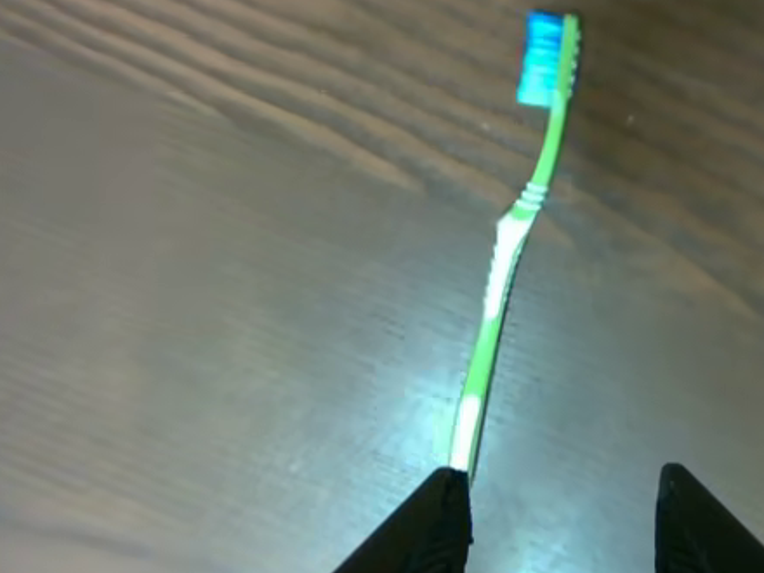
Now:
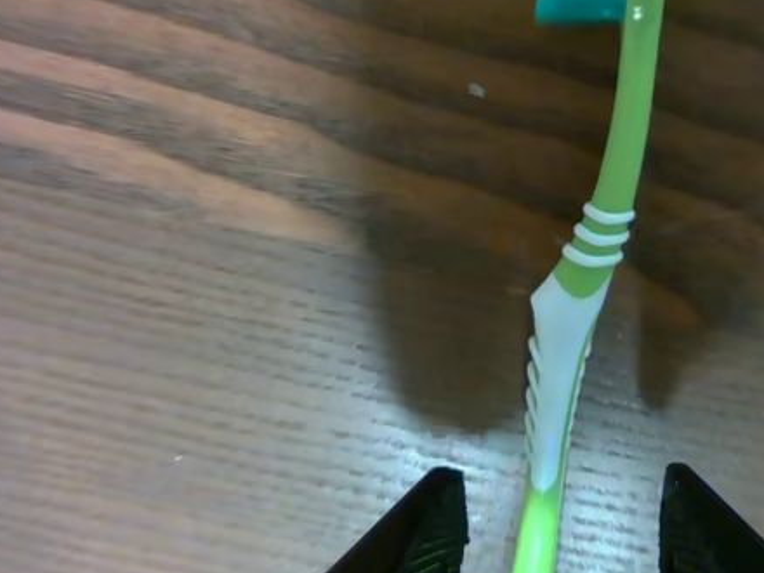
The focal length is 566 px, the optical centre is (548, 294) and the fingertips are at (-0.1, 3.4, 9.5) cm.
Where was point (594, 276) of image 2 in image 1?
[527, 215]
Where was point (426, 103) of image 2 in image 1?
[461, 128]
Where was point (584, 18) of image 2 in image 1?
[537, 104]
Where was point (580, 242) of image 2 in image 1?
[523, 198]
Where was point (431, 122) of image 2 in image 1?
[464, 137]
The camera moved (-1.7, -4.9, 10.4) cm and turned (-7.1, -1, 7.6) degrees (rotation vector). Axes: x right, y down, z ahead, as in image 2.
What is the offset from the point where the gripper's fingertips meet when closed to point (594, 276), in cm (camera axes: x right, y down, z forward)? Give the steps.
In image 1: (527, 215)
Lens distortion: small
With the camera's turn undone = (527, 215) rotated by (7.1, 1, -7.6) degrees = (521, 145)
Shift in y = 145 - 276 = -131 px
Pixels from centre = 145 - 294 = -149 px
Depth = (focal length · move down - pixels from centre · move ahead) / shift = (566 · (-4.9) - (-149) · 10.4) / (-131) = (-2773.4 - (-1549.6)) / (-131) = -1223.8 / (-131) = 9.3 cm
Right of the camera = (x - centre x) · depth / focal length = (594 - 548) · 9.3 / 566 = 0.8 cm
Down from the camera = (y - centre y) · depth / focal length = (276 - 294) · 9.3 / 566 = -0.3 cm
Offset = (right, down, depth) - fingertips = (0.8, -0.3, 9.3) - (-0.1, 3.4, 9.5) = (0.9, -3.7, -0.2) cm
Between the fingers? no
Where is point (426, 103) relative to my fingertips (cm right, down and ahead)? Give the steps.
In image 1: (461, 128)
Lens distortion: small
With the camera's turn undone = (461, 128) rotated by (7.1, 1, -7.6) degrees = (441, 63)
Shift in y = 63 - 103 = -40 px
Pixels from centre = 63 - 294 = -231 px
Depth = (focal length · move down - pixels from centre · move ahead) / shift = (566 · (-4.9) - (-231) · 10.4) / (-40) = (-2773.4 - (-2402.4)) / (-40) = -371 / (-40) = 9.3 cm
Right of the camera = (x - centre x) · depth / focal length = (426 - 548) · 9.3 / 566 = -2.0 cm
Down from the camera = (y - centre y) · depth / focal length = (103 - 294) · 9.3 / 566 = -3.1 cm
Offset = (right, down, depth) - fingertips = (-2.0, -3.1, 9.3) - (-0.1, 3.4, 9.5) = (-1.9, -6.5, -0.2) cm
Between the fingers? no
